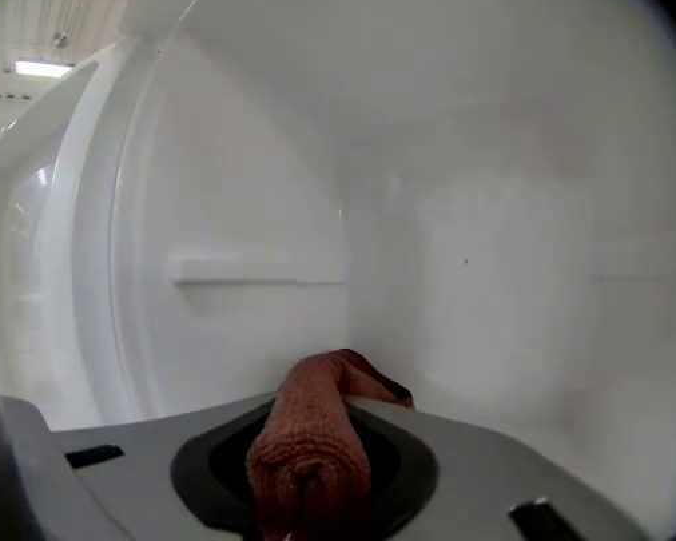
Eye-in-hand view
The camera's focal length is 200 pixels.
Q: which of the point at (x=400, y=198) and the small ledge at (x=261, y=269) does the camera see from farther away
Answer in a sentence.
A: Given the point at (x=400, y=198) and the small ledge at (x=261, y=269), the farther one from the lens is the point at (x=400, y=198).
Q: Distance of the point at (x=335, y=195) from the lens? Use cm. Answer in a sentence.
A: Looking through the camera, the point at (x=335, y=195) is about 17.8 centimeters away.
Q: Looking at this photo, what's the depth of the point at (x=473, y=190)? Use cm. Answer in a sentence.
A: The z-distance from the camera to the point at (x=473, y=190) is 13.6 centimeters.
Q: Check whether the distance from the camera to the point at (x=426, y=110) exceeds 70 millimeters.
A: Yes
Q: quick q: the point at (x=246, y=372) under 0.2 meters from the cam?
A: Yes
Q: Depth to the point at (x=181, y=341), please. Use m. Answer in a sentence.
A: In this image, the depth of the point at (x=181, y=341) is roughly 0.067 meters.
